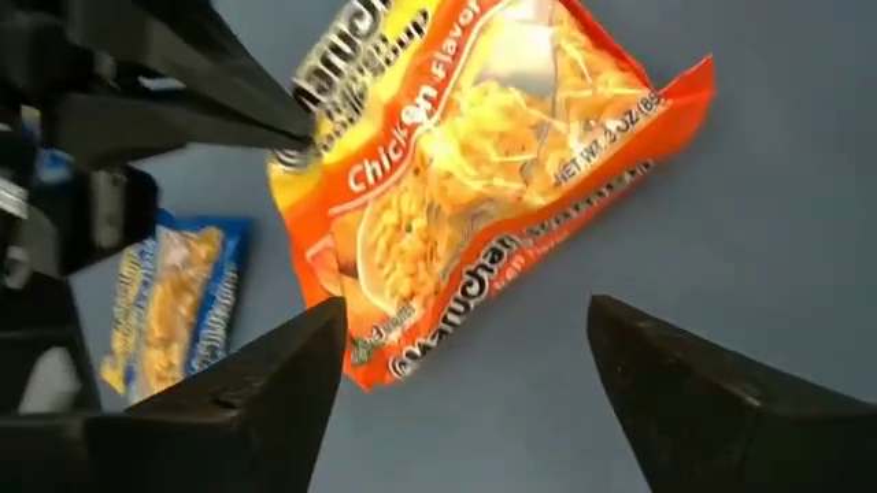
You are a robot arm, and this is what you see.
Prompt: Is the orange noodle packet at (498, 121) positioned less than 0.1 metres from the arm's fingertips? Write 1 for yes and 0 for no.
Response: 1

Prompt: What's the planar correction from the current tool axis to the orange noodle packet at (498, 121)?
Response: right by 0.007 metres, up by 0.044 metres

